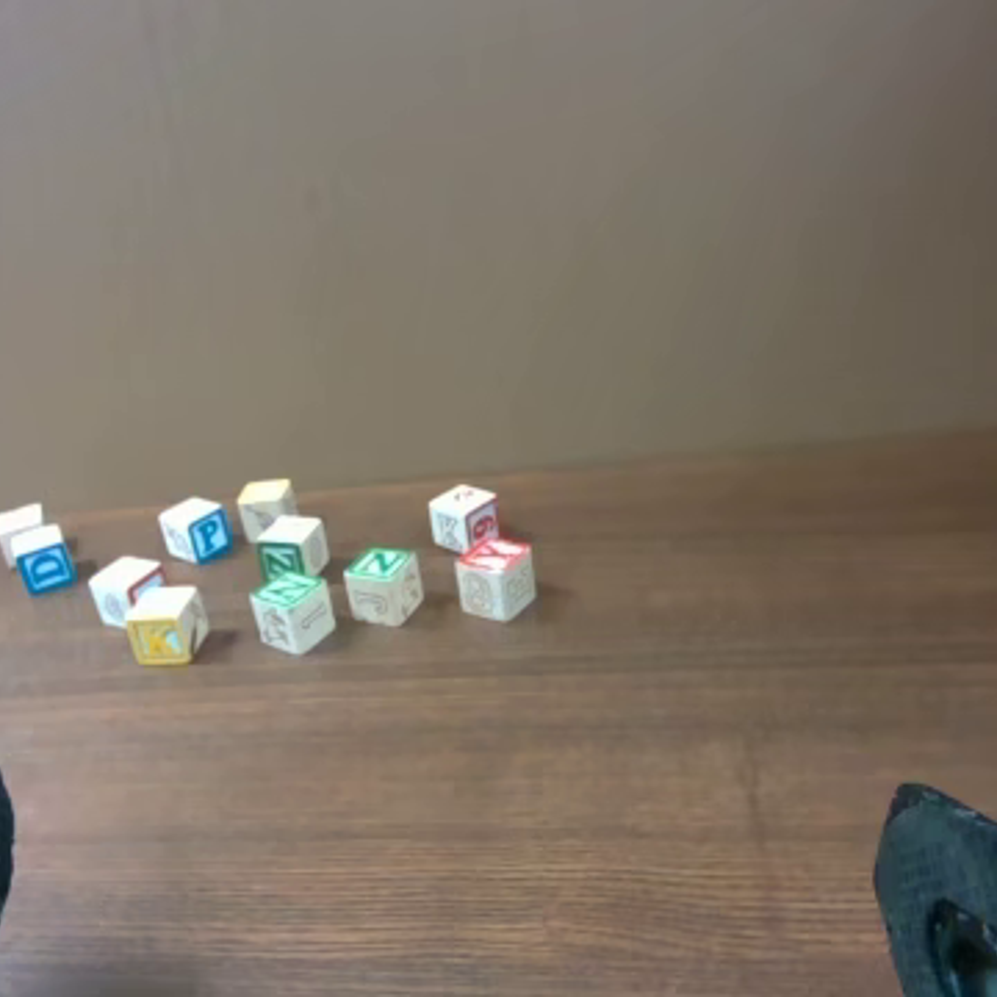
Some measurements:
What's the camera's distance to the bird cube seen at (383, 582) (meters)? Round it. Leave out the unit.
0.47
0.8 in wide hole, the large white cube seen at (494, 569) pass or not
No.
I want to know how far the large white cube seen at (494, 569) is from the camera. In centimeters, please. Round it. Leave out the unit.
46
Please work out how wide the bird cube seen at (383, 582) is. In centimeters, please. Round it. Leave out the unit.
4
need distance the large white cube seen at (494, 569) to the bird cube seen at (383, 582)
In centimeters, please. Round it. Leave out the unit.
6
